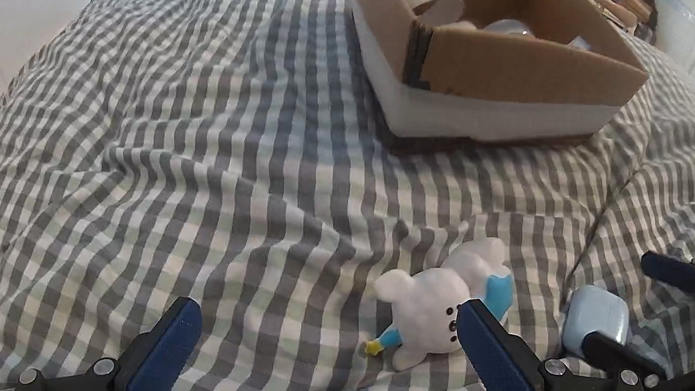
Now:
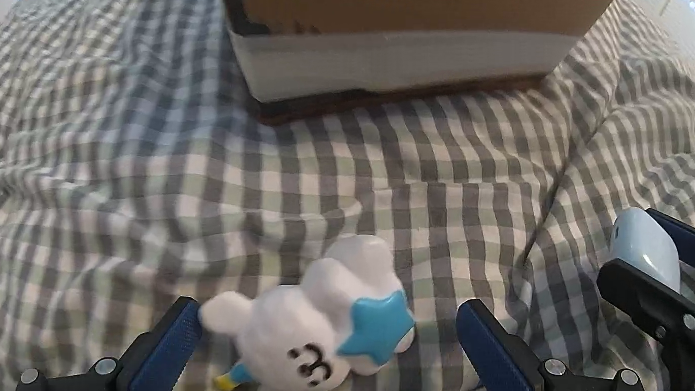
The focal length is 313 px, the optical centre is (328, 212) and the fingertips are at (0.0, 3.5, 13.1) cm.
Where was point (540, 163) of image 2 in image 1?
[585, 204]
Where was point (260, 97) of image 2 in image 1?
[398, 132]
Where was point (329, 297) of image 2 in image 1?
[474, 272]
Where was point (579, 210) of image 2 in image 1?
[613, 242]
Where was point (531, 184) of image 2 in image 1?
[579, 220]
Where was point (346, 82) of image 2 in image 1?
[462, 132]
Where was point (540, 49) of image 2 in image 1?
[591, 116]
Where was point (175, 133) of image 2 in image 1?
[328, 149]
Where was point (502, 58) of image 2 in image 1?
[565, 122]
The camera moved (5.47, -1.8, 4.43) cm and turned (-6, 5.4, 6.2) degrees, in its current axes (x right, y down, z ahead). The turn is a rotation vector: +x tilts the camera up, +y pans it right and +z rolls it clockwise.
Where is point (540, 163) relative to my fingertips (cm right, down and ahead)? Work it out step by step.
Match in image 1: (585, 204)
Lens distortion: too large to triangulate
Depth ≈ 16.9 cm
Right of the camera ≈ 13.9 cm
Down from the camera ≈ -3.3 cm
Offset = (right, down, depth) - fingertips = (13.9, -3.3, 16.9) - (0.0, 3.5, 13.1) = (13.9, -6.8, 3.8) cm
If I closed now, would that point be between the fingertips? no
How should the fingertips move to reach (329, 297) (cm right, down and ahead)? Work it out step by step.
Match in image 1: (474, 272)
Lens distortion: too large to triangulate
Depth ≈ 9.4 cm
Right of the camera = (x - centre x) * depth / focal length = (329 - 328) * 9.4 / 313 = 0.0 cm
Down from the camera = (y - centre y) * depth / focal length = (297 - 212) * 9.4 / 313 = 2.6 cm
Offset = (right, down, depth) - fingertips = (0.0, 2.6, 9.4) - (0.0, 3.5, 13.1) = (0.0, -0.9, -3.7) cm
If I closed now, would that point be between the fingertips? maybe
